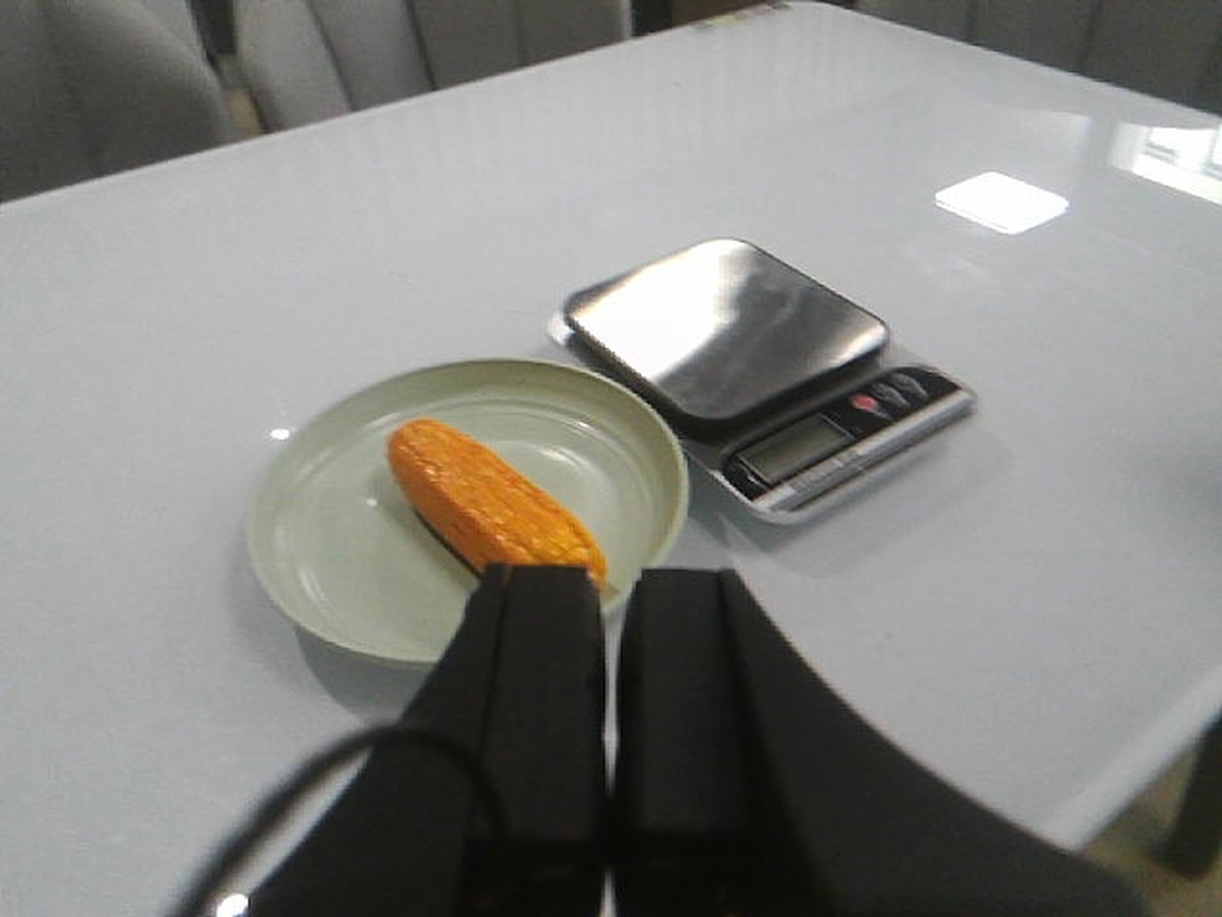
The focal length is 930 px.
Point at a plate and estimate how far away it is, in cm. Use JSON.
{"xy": [346, 554], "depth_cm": 42.5}
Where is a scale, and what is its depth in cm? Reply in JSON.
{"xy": [783, 386], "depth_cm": 46.2}
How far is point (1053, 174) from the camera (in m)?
0.728
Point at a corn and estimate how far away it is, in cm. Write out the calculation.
Location: (478, 501)
Endpoints: (461, 556), (523, 476)
Size in the image = √((523 − 461)² + (556 − 476)²) = 101 px
Actual size ≈ 4.3 cm
Distance from the camera = focal length × actual size ÷ size in the image = 930 × 4.3 ÷ 101 = 39.6 cm
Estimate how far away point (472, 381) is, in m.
0.507
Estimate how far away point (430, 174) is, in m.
0.790
